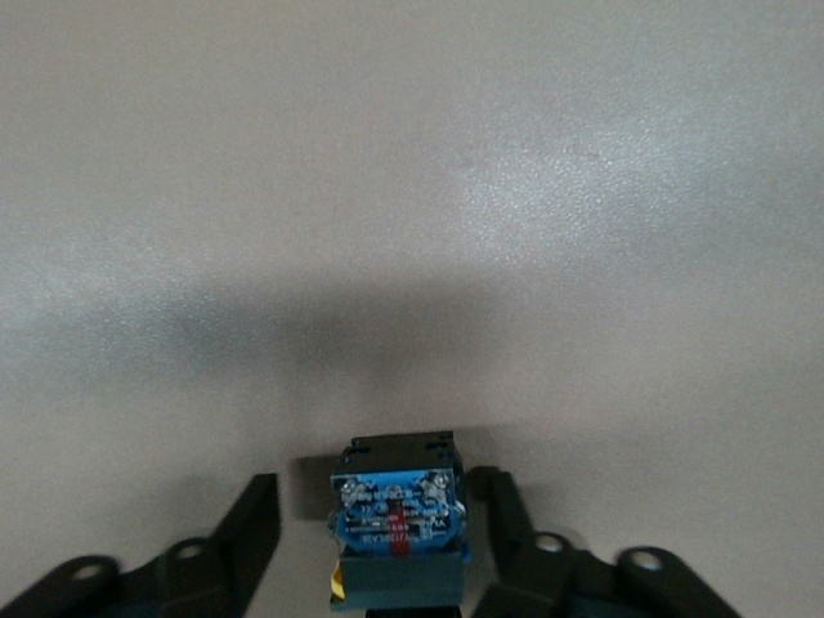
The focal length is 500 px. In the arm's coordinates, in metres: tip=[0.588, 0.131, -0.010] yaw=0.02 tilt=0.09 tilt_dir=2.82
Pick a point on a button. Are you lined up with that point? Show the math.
Button: pixel (392, 528)
Spot straight below the gripper: (382, 492)
Gap right in the image ≈ 0.007 m
Gap up in the image ≈ 0.005 m, after correcting for the viewing angle (in raw pixels, the point is below the landing spot)
Image right, in the arm's axes = (cos(yaw), sin(yaw)) = (cos(0.02), sin(0.02)) = (1.000, 0.020)
Image up, in the arm's axes = (-sin(yaw), cos(yaw)) = (-0.020, 1.000)
Move = gap right · image right + gap up · image up = 0.007 · (1.000, 0.020) + 0.005 · (-0.020, 1.000) = (0.007, 0.005) m
Goal = tip + move = (0.588, 0.131) + (0.007, 0.005) = (0.595, 0.136) m
Distance to move = √(0.007² + 0.005²) = 0.009 m
Lined up (within 0.02 m)? 0.009 < 0.02, so yes
